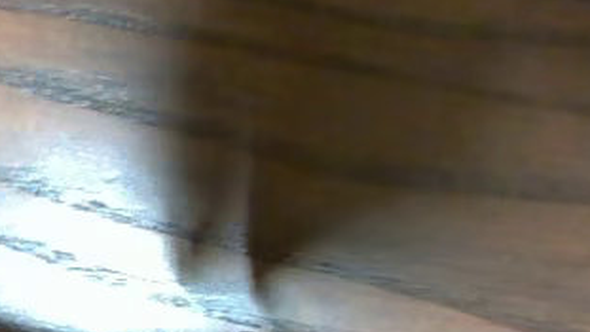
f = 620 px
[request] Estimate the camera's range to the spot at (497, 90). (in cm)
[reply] Approximately 10.2 centimetres
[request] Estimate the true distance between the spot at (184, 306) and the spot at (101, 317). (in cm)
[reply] Approximately 1.6 centimetres
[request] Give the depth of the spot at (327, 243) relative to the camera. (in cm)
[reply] Approximately 10.8 centimetres
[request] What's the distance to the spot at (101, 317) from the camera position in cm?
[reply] Approximately 11.0 centimetres
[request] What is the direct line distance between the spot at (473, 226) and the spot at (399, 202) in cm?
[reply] Approximately 1.3 centimetres
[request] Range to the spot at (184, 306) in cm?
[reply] Approximately 11.0 centimetres
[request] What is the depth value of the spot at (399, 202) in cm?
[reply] Approximately 10.6 centimetres
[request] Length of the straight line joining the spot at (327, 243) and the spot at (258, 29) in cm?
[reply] Approximately 3.8 centimetres
